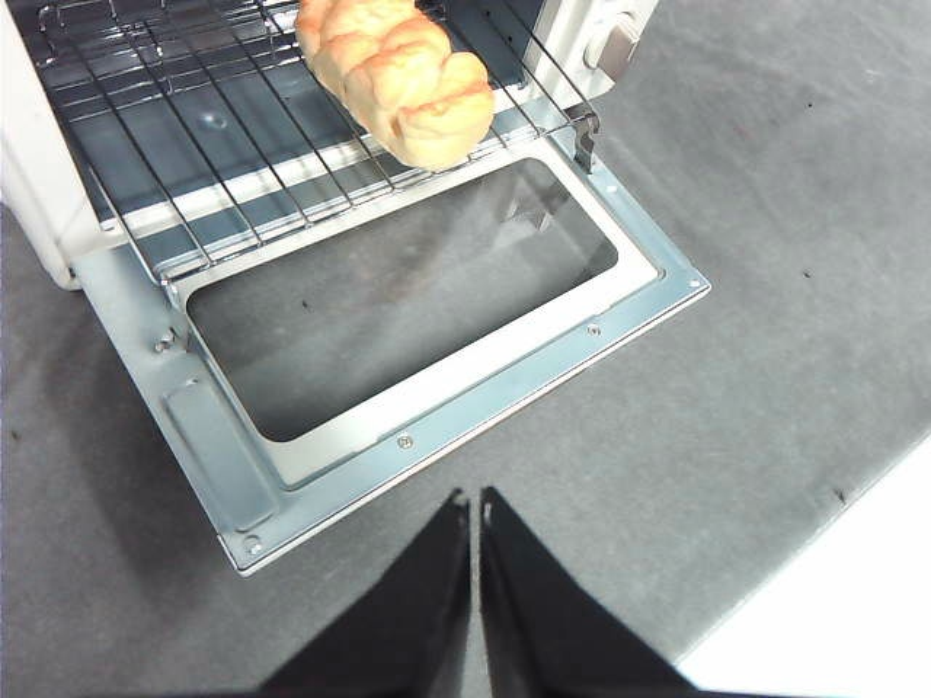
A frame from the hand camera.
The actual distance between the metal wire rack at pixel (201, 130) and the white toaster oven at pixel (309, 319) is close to 12.3 cm.
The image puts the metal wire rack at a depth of 37.1 cm.
